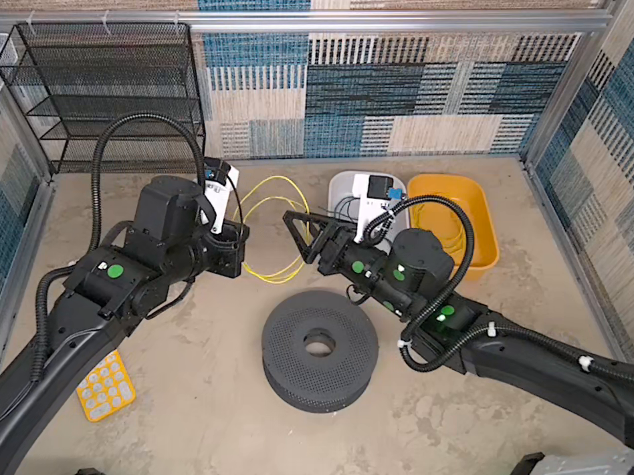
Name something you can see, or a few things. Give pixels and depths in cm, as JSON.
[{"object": "dark grey foam spool", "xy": [320, 383], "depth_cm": 81.9}, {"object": "black wire shelf rack", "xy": [67, 84], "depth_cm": 110.1}, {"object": "yellow calculator", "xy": [109, 389], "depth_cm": 86.7}]
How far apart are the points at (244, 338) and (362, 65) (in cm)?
62.1
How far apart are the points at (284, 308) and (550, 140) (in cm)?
78.7
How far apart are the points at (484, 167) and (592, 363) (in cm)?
84.9
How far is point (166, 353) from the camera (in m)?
0.93
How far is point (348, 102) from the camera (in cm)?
116.4
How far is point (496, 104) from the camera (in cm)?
117.8
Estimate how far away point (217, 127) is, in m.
1.19
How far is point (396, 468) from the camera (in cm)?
79.9
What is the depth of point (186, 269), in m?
0.59
